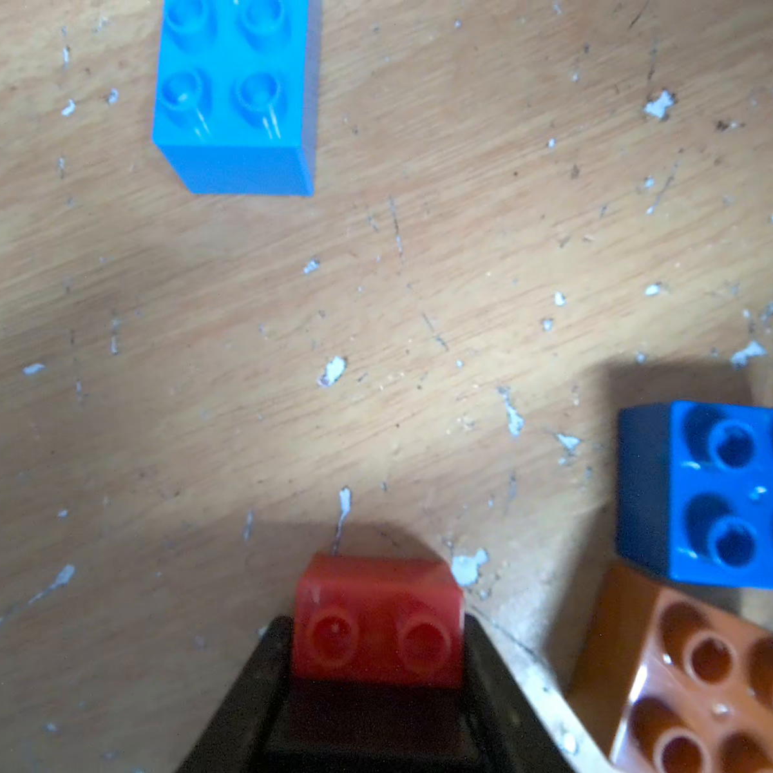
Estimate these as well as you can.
distance from fingertips to the small red brick near (379, 603)? Tell me briefly.
The separation between the fingertips and the small red brick near (379, 603) measures 20 mm.
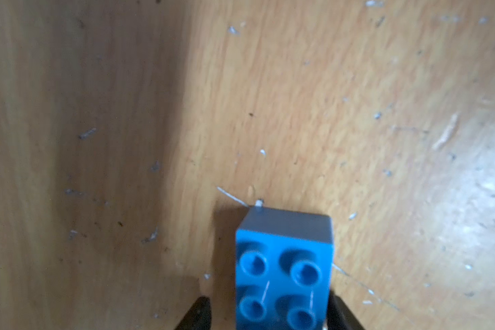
distance from fingertips to the long blue brick near (282, 289)? Tell me briefly.
The separation between the fingertips and the long blue brick near (282, 289) measures 26 mm.
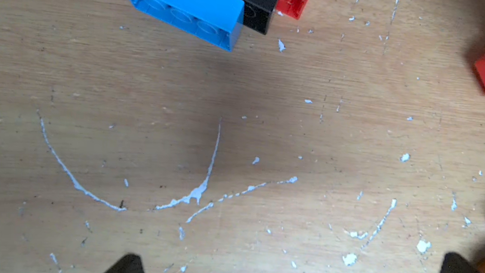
distance from fingertips to the build near (202, 0)? Tell me briefly.
The separation between the fingertips and the build near (202, 0) measures 126 mm.
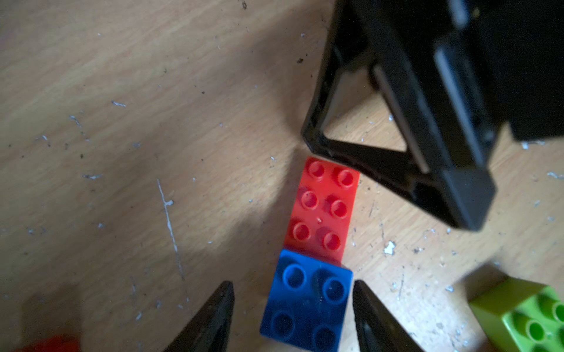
distance from fingertips to the long red brick near (323, 207)? Tell me briefly.
The separation between the fingertips and the long red brick near (323, 207) measures 42 mm.
